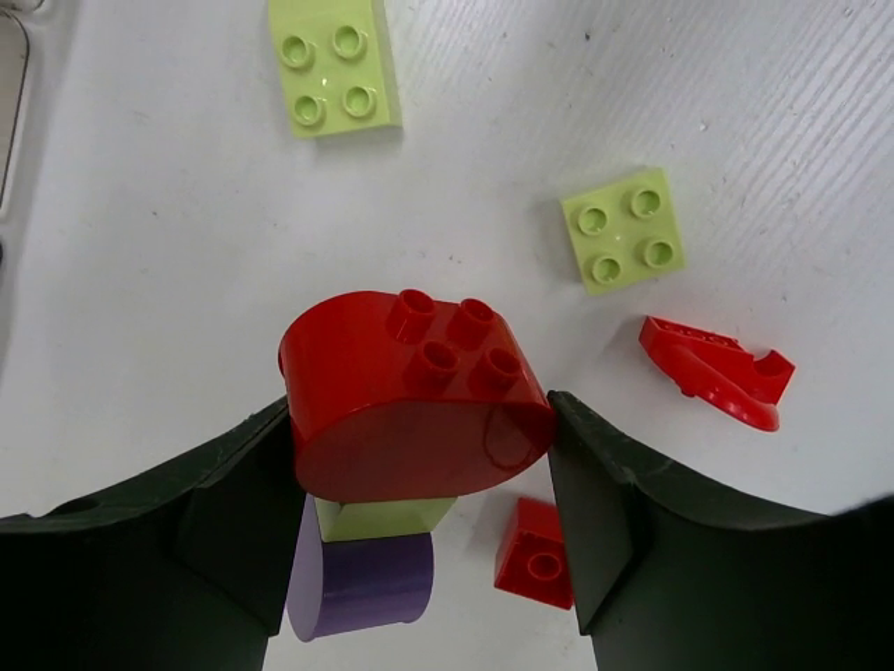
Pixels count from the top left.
- If you push the green brick at column 622, row 224 toward the centre of the photo, on which side of it are you, left or right?
A) right B) left
- A)
- Suppose the frame were flipped horizontally; would the green brick at column 622, row 224 then be leftward of the purple lego at column 349, row 586?
A) yes B) no
- A)
